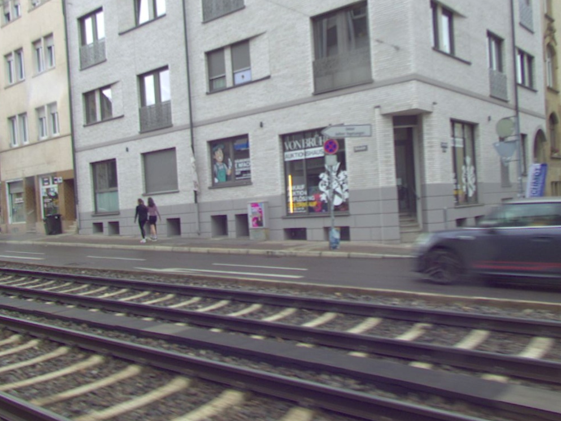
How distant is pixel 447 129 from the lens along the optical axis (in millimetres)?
18182

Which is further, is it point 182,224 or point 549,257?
point 182,224

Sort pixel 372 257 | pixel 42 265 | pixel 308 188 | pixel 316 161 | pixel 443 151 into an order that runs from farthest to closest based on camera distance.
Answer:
pixel 316 161
pixel 308 188
pixel 443 151
pixel 42 265
pixel 372 257

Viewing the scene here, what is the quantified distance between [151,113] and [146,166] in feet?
7.36

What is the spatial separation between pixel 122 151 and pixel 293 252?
1239 cm

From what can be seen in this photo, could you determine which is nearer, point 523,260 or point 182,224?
point 523,260

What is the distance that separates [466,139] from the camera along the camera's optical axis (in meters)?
20.1

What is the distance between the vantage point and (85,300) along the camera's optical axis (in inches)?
347

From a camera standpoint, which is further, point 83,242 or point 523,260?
point 83,242

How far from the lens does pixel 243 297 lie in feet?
28.5

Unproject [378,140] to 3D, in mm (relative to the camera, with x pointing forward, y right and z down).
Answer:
(17267, 2958, -2060)

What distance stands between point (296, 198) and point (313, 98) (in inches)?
134

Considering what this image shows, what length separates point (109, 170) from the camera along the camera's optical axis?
2661 centimetres

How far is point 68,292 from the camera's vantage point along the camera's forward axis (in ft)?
35.3

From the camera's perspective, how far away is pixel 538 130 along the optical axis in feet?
88.3

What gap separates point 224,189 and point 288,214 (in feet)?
10.1

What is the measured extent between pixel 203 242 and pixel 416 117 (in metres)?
8.82

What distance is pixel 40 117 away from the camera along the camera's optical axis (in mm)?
30314

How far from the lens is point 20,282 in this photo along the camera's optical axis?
12571 millimetres

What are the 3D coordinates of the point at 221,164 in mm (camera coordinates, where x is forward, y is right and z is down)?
(21872, -2324, -1760)

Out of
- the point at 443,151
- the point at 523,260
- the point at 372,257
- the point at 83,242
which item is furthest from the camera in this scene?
the point at 83,242

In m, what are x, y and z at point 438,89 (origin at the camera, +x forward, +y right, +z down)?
(17.83, 4.90, -3.67)

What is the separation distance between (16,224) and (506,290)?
30.8m
